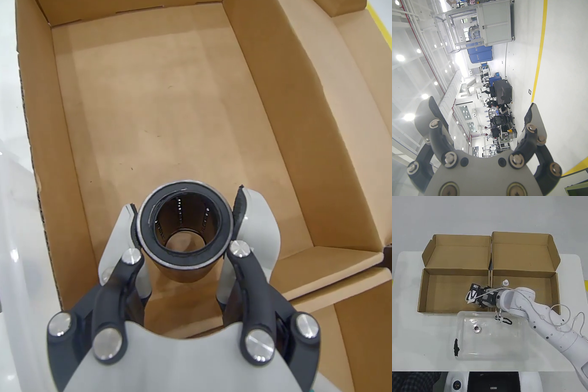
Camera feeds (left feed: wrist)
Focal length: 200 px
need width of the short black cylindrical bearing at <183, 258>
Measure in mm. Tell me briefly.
48 millimetres, roughly.

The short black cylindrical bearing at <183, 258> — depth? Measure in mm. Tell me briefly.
About 98 millimetres from the camera.

